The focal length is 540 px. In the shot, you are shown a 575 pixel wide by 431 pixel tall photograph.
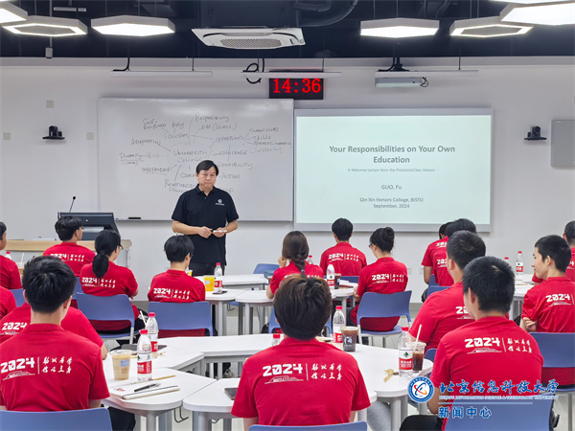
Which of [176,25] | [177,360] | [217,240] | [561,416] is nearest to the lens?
[177,360]

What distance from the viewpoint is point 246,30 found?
4.54 metres

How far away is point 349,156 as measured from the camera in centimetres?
708

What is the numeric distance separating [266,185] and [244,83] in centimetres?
136

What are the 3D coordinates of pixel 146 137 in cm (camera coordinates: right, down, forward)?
(-185, -102, 712)

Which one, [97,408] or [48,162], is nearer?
[97,408]

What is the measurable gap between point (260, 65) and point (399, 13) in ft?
6.10

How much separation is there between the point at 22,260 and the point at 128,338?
2.41m

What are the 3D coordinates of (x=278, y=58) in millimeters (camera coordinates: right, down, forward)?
(-119, -2041, 7066)

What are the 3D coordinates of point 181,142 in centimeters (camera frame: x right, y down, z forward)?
(-139, -96, 710)

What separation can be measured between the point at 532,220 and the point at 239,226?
3.81 metres

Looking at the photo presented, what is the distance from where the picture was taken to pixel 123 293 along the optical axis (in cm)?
415

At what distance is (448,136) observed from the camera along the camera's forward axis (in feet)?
22.9

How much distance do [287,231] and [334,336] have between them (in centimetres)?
431

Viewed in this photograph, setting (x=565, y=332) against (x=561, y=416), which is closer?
(x=565, y=332)

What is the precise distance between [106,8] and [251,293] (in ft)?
13.3

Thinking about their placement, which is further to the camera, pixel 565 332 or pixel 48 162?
pixel 48 162

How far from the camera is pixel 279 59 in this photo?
7.08m

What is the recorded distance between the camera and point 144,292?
23.8ft

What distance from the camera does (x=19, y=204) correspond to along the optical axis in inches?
288

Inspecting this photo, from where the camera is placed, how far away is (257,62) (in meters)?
7.05

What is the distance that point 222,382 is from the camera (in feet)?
7.86

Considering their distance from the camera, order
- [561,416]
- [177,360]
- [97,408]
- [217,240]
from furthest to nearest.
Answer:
[217,240] > [561,416] > [177,360] > [97,408]
